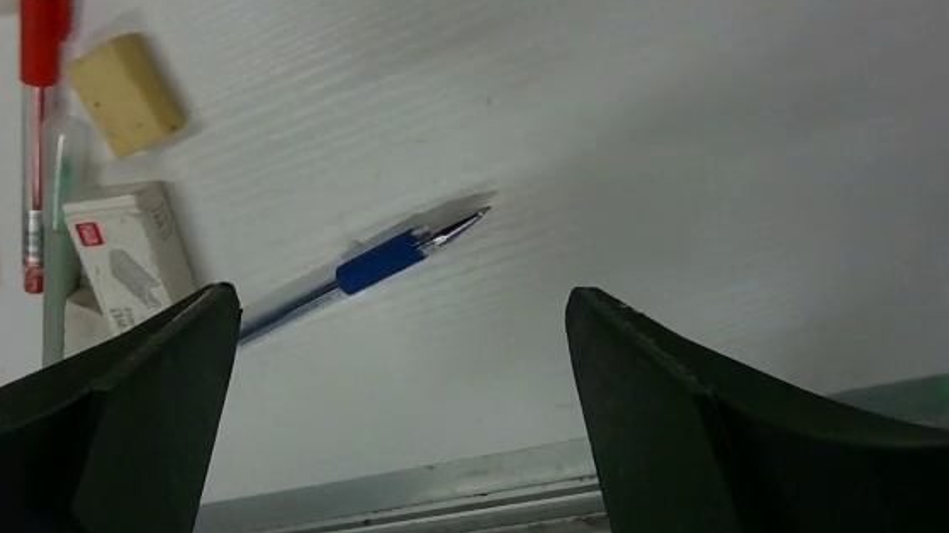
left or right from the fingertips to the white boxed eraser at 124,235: left
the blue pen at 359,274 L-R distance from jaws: left 13 millimetres
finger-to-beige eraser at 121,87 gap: 110 millimetres
